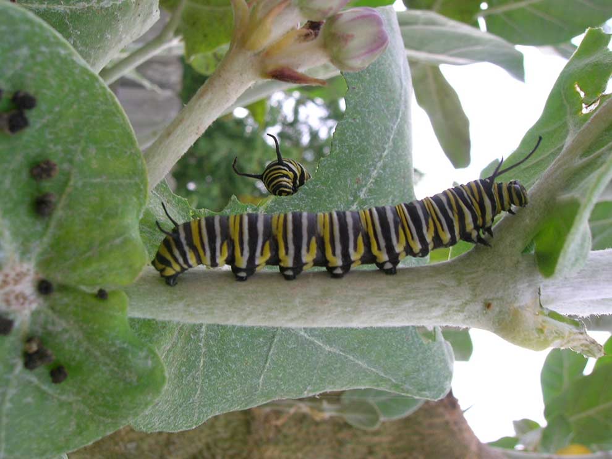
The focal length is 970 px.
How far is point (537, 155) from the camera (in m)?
0.162
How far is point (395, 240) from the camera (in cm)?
14.9
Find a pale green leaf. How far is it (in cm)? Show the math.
Location: (454, 43)
Edge pixels: (400, 27), (522, 63)
Span in pixels = √((522 − 400)² + (63 − 27)²) = 127 px
Actual span ≈ 2.9 cm
Distance = focal length × actual span / span in pixels = 970 × 2.9 / 127 = 22.1 cm
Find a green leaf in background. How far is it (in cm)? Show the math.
Location: (307, 351)
Edge pixels: (187, 428), (394, 14)
Span in pixels = √((394 − 187)² + (428 − 14)²) = 463 px
Actual span ≈ 7.7 cm
Distance = focal length × actual span / span in pixels = 970 × 7.7 / 463 = 16.1 cm
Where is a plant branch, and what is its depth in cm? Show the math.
Location: (201, 112)
Edge pixels: (149, 188), (251, 54)
Span in pixels = √((251 − 149)² + (188 − 54)²) = 168 px
Actual span ≈ 2.5 cm
Distance = focal length × actual span / span in pixels = 970 × 2.5 / 168 = 14.4 cm
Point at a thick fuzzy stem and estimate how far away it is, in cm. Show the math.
Location: (386, 300)
Edge pixels: (130, 296), (609, 300)
Span in pixels = √((609 − 130)² + (300 − 296)²) = 479 px
Actual span ≈ 6.4 cm
Distance = focal length × actual span / span in pixels = 970 × 6.4 / 479 = 13.0 cm
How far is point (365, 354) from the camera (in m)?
0.165
